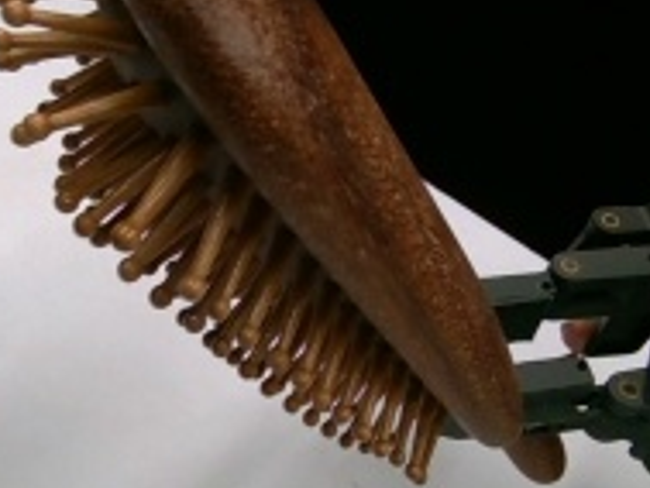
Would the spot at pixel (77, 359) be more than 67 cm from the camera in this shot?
nope

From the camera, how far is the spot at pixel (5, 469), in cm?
23.4 cm

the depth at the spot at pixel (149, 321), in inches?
12.5 in

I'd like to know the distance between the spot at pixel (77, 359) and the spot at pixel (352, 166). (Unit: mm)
226 mm

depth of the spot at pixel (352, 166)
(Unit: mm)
87 mm

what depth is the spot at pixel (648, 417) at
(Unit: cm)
18.5 cm

